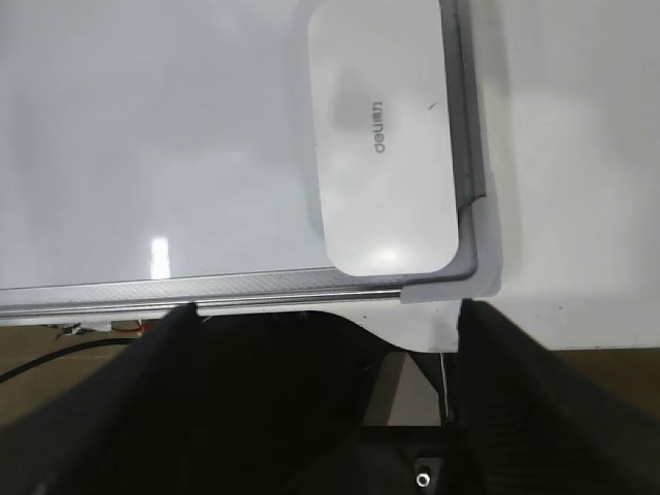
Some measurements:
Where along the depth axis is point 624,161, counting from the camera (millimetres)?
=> 242 millimetres or so.
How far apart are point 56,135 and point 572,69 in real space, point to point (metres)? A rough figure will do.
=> approx 0.29 metres
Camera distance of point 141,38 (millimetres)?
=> About 292 millimetres from the camera.
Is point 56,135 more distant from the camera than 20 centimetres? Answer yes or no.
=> Yes
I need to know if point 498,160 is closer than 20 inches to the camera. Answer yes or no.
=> Yes
